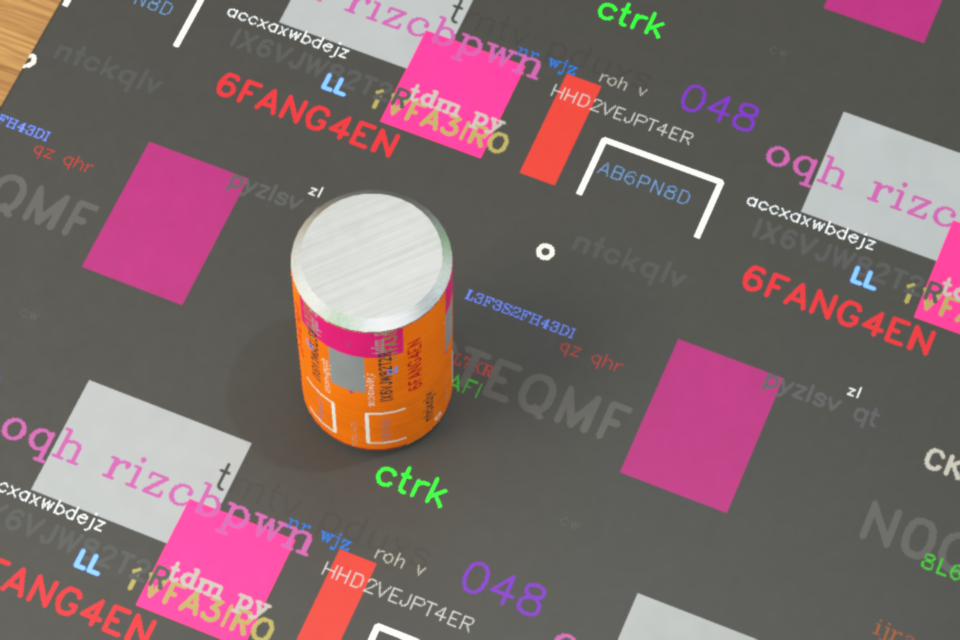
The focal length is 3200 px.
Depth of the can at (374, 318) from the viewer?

1.29m

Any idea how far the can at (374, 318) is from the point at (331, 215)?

0.05m

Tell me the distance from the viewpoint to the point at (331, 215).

1.31m

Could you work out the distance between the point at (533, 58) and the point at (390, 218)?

0.21m

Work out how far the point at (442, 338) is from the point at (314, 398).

0.07m

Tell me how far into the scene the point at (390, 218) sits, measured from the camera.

1.31m

